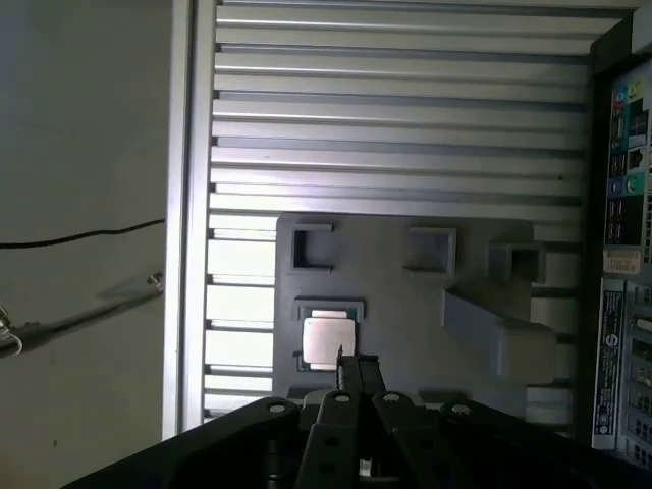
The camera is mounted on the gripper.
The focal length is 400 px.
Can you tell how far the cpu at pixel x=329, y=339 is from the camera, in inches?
12.9 in

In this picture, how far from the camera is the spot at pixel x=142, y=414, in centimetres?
120.5 cm

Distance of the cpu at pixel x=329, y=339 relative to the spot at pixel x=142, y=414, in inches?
44.3 in

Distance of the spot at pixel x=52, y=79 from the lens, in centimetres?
117.3 cm

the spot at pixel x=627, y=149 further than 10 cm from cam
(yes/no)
yes

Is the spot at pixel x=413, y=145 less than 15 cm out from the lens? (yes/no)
no

